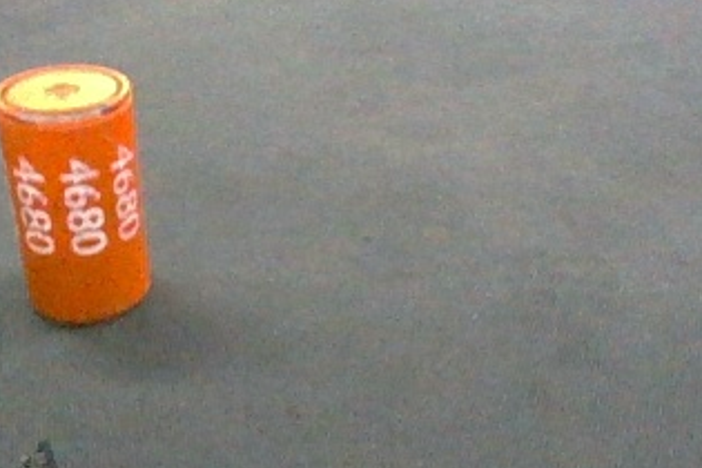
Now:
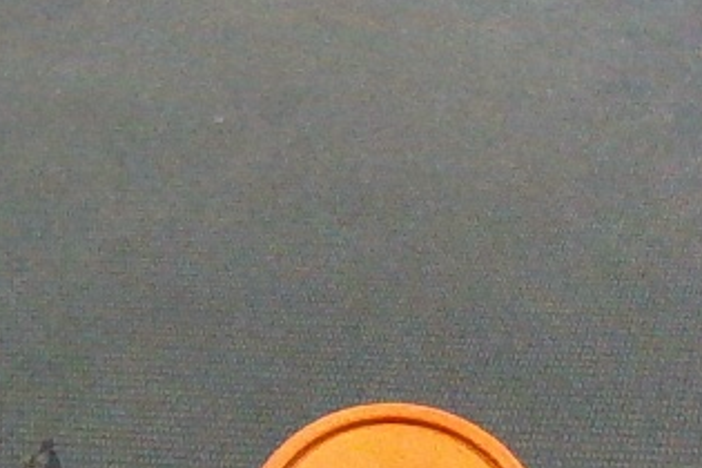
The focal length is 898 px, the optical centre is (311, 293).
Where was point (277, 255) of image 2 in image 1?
hidden
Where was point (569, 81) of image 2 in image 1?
[302, 88]
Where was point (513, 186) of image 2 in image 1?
[244, 123]
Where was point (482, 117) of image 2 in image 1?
[239, 99]
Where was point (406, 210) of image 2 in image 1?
[173, 129]
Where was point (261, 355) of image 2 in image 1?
hidden
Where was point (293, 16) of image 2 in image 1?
[135, 57]
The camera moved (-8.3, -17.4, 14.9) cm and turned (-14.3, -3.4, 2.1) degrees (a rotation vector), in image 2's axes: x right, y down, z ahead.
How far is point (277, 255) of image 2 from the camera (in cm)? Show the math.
In image 1: hidden, so can't triangulate
Estimated depth ≈ 28.5 cm
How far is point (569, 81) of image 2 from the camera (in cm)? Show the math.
In image 1: (302, 88)
Lens distortion: small
Without the rotation = (302, 88) rotated by (14.3, 3.4, -2.1) degrees = (345, -169)
Parallax in y = -169 - 81 = -250 px
Pixels from centre = -169 - 293 = -462 px
Depth = (focal length × move down - pixels from centre × move ahead) / parallax = (898 × (-17.4) - (-462) × 14.9) / (-250) = (-15625.2 - (-6883.8)) / (-250) = -8741.4 / (-250) = 35.0 cm
